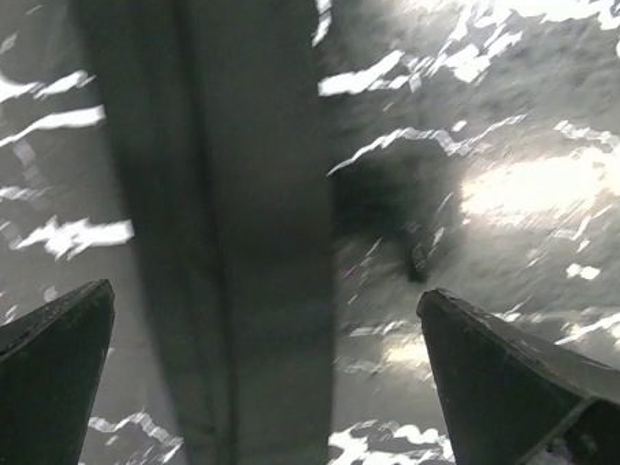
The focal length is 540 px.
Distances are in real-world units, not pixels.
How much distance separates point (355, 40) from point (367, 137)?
0.03m

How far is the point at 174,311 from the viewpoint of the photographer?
16.8 centimetres

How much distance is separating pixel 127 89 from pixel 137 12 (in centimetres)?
2.0

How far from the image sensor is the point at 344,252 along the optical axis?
6.22 inches

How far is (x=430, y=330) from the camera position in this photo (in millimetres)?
151

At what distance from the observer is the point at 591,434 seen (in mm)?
76

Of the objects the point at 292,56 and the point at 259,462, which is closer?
the point at 292,56

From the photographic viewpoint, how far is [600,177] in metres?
0.15

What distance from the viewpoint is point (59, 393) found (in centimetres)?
11.1

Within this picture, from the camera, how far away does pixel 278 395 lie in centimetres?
17.9

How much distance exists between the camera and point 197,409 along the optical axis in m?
0.18

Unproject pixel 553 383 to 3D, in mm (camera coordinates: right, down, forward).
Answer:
(38, 24, 87)

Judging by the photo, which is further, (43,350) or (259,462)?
(259,462)

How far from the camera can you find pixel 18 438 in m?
0.09

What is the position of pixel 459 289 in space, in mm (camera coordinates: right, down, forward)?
(44, 17, 161)

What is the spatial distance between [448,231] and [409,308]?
2.7 centimetres

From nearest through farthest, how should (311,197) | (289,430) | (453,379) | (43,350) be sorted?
(43,350) < (453,379) < (311,197) < (289,430)

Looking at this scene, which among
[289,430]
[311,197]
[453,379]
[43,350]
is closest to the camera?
[43,350]

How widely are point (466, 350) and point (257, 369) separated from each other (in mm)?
76

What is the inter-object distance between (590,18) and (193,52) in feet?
0.32

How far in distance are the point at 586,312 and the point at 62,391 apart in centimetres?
14.5

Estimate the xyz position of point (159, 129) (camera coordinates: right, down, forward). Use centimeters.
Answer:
(-4.2, -2.9, 14.5)

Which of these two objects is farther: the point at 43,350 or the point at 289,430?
the point at 289,430
